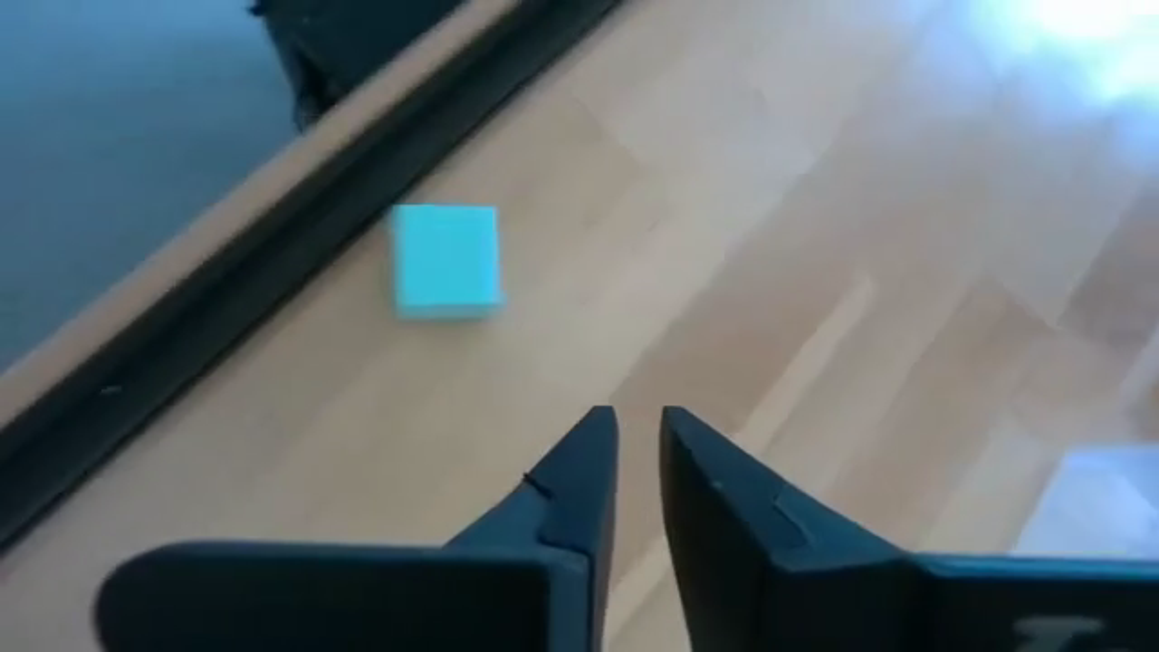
estimated width of the teal block @ x=448, y=287: 0.031 metres
